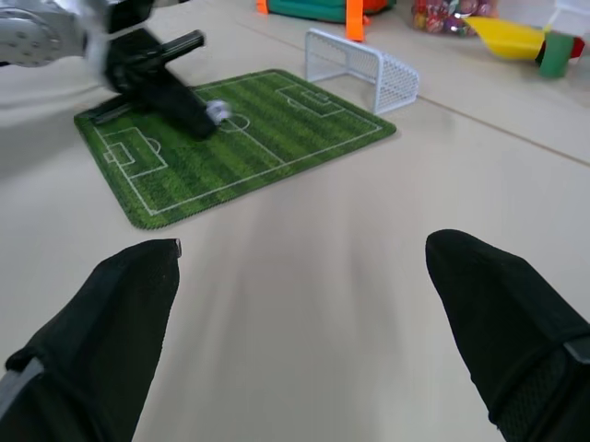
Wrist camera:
Which has more distance from the camera: the ball at (x=218, y=111) or pixel (x=395, y=232)? Answer in a sentence.
Answer:
Of pixel (x=395, y=232) and the ball at (x=218, y=111), the more distant from the viewpoint is the ball at (x=218, y=111).
What distance separates pixel (x=333, y=79) from the camera? Round it. Tell me briefly.
Answer:
Pixel (x=333, y=79) is at a depth of 42 centimeters.
What depth would a depth sensor at the camera report for pixel (x=349, y=318)? Round it. Answer in a sentence.
Answer:
Judging by eye, pixel (x=349, y=318) is 17 centimeters from the camera.
What's the distance from my viewpoint to pixel (x=492, y=324)? Round it. Tell me briefly.
Answer:
Pixel (x=492, y=324) sits 7 centimeters from the camera.
the depth at pixel (x=363, y=146)? Round it. Answer in a sentence.
Answer:
The estimated depth of pixel (x=363, y=146) from the camera is 30 centimeters.
I need the actual distance from the ball at (x=218, y=111) to pixel (x=492, y=324), not the on-screen one. Round it. Tell me briefly.
Answer:
Straight-line distance, the ball at (x=218, y=111) to pixel (x=492, y=324): 30 centimeters.
